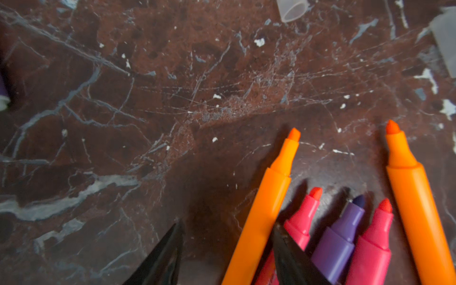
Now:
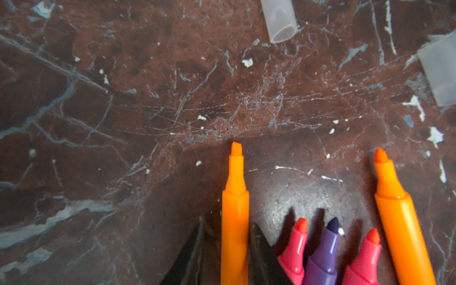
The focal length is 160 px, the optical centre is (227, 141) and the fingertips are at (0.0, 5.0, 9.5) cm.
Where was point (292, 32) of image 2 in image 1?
[303, 10]
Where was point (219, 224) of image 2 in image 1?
[234, 196]
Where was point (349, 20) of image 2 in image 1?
out of view
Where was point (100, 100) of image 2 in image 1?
[123, 82]
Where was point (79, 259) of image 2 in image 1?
[108, 229]
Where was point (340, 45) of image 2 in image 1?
[351, 22]
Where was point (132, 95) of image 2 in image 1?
[152, 77]
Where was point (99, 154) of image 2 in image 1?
[124, 132]
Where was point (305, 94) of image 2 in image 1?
[316, 71]
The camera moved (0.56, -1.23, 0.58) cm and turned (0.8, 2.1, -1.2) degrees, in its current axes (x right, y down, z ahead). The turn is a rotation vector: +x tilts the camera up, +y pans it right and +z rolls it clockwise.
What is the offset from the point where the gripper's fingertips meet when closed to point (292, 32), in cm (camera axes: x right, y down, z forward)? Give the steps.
Match in image 1: (303, 10)
Lens distortion: small, but non-square pixels can throw off triangulation
Depth ≈ 9.1 cm
Right of the camera ≈ 3.8 cm
Down from the camera ≈ -5.8 cm
Offset = (right, down, depth) − fingertips = (3.8, -5.8, 9.1) − (0.0, 5.0, 9.5) = (3.8, -10.8, -0.4) cm
Between the fingers? no
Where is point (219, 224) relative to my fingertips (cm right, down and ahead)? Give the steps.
Match in image 1: (234, 196)
Lens distortion: small
With the camera's turn undone = (234, 196) rotated by (-0.8, -2.1, 1.2) degrees = (227, 199)
Disparity in y = 199 − 224 = -25 px
Pixels from centre = 199 − 141 = 58 px
Depth = (focal length × move down − pixels from centre × move ahead) / disparity = (160 × (-1.23) − 58 × 0.58) / (-25) = (-196.8 − 33.64) / (-25) = -230.44 / (-25) = 9.2 cm
Right of the camera ≈ -0.5 cm
Down from the camera ≈ 4.5 cm
Offset = (right, down, depth) − fingertips = (-0.5, 4.5, 9.2) − (0.0, 5.0, 9.5) = (-0.5, -0.5, -0.3) cm
Between the fingers? yes
